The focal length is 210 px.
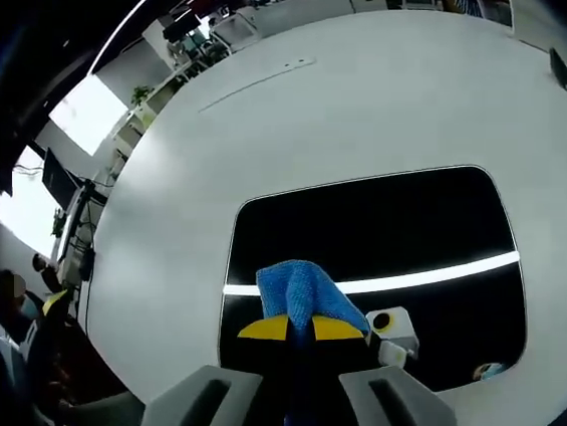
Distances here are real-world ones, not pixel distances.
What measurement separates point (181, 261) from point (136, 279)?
11.2cm

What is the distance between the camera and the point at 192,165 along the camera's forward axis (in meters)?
0.312

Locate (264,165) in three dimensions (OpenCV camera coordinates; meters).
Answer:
(-0.021, -0.053, 0.232)

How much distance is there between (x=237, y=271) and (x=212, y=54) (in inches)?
129.55

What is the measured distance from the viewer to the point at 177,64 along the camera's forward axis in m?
2.719

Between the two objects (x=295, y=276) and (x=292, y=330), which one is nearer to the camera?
(x=292, y=330)

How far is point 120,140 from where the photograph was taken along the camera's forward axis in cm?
284.0

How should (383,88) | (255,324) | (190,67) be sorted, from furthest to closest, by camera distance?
1. (190,67)
2. (383,88)
3. (255,324)

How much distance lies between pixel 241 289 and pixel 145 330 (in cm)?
16.9

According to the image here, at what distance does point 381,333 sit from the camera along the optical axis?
0.098 meters

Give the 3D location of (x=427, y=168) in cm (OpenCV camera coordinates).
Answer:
(12.0, -3.9, 14.5)

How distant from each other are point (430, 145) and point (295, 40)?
59.9cm

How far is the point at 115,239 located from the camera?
35.7 cm

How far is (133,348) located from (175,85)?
151.50 inches

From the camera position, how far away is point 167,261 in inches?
9.02

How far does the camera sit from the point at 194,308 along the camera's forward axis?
0.588 ft

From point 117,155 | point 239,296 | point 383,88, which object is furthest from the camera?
point 117,155

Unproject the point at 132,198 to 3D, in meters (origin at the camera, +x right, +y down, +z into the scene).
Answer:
(-0.349, -0.038, 0.400)

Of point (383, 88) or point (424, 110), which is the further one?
point (383, 88)

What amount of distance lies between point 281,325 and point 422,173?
0.152 meters

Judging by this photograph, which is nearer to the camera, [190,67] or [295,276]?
[295,276]

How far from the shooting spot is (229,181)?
246 mm

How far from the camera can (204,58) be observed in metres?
2.406
